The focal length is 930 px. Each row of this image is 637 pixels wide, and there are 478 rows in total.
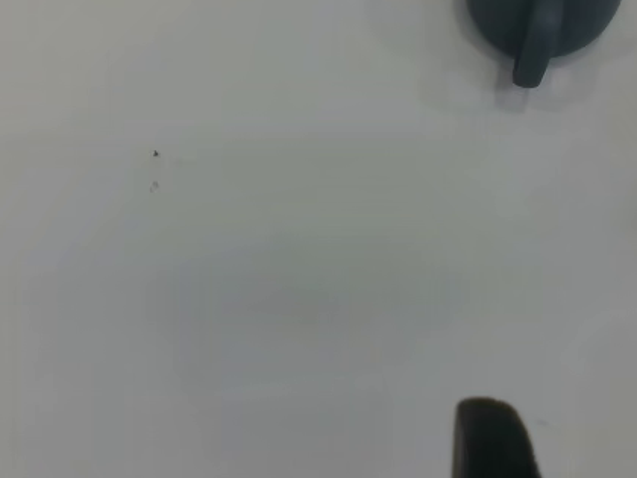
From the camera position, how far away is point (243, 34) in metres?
0.590

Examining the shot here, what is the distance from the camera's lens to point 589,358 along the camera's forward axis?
491 mm

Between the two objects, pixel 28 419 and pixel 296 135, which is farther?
pixel 296 135

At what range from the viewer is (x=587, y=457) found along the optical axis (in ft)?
1.536

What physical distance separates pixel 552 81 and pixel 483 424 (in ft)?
1.595

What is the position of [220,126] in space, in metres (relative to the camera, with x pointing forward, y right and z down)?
(0.561, -0.059, -0.068)

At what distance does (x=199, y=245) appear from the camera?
52.6 centimetres

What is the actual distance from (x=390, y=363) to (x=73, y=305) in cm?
17.6

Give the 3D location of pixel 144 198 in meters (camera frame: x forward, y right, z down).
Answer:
(0.540, -0.101, -0.024)

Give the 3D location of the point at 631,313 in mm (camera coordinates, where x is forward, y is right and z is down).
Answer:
(501, 169, 40)

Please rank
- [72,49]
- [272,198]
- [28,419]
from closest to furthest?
[28,419] → [272,198] → [72,49]

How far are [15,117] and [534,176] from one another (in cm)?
31.1

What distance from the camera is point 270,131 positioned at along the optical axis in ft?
1.831

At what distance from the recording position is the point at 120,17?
59.7cm

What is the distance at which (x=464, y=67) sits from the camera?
0.575 m

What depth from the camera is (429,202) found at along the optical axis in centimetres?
53.4

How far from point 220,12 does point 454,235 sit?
0.212m

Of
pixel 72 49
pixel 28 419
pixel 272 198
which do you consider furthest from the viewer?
pixel 72 49

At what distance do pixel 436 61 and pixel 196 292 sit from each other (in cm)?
20.8

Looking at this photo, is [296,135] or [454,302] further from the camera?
[296,135]

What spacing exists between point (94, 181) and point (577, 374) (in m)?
0.292

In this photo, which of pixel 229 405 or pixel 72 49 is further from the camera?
pixel 72 49

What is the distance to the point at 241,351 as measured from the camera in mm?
498
